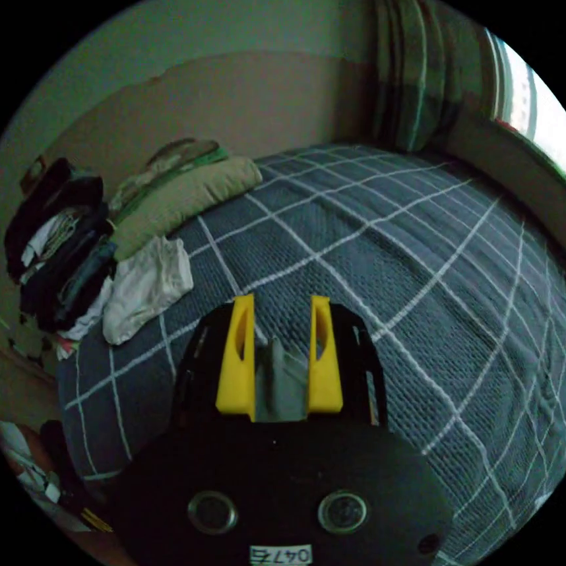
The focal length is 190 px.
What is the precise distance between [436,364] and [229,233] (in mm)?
603

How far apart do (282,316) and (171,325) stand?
0.253m

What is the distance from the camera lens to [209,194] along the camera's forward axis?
0.589 meters

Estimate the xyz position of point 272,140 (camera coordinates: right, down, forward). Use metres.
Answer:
(-0.076, -0.892, 0.974)

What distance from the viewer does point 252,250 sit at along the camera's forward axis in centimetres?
47.3

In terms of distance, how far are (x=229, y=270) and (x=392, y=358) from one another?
1.302 feet

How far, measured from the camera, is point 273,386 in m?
0.249

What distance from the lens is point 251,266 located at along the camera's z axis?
43.8 centimetres

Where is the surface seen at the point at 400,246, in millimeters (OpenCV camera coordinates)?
(302, -100, 418)

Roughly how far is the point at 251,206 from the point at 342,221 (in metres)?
0.314

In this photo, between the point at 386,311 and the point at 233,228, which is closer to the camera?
the point at 386,311

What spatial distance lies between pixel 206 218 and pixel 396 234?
0.612 metres

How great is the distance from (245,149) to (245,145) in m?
0.025

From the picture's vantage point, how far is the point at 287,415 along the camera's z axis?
0.716 feet

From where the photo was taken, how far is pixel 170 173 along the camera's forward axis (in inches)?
21.08

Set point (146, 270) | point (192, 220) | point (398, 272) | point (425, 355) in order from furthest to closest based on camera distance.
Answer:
1. point (192, 220)
2. point (146, 270)
3. point (398, 272)
4. point (425, 355)

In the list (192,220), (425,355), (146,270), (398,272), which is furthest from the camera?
(192,220)

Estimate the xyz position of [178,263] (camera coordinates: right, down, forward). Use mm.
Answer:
(-257, -51, 418)

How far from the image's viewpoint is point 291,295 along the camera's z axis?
14.64 inches

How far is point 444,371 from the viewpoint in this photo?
23.1 centimetres

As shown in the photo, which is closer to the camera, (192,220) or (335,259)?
(335,259)

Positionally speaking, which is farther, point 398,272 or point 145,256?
point 145,256

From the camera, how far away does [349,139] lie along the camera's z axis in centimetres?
115.7
